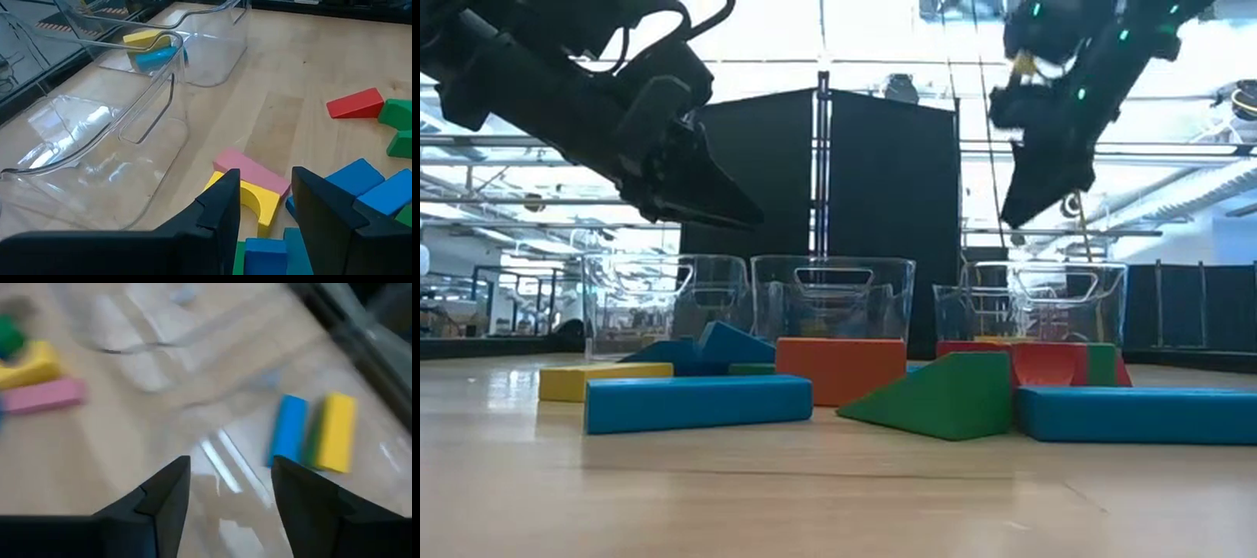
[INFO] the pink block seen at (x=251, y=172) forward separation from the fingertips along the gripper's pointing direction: 106 millimetres
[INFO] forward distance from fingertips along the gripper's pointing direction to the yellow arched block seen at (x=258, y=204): 68 millimetres
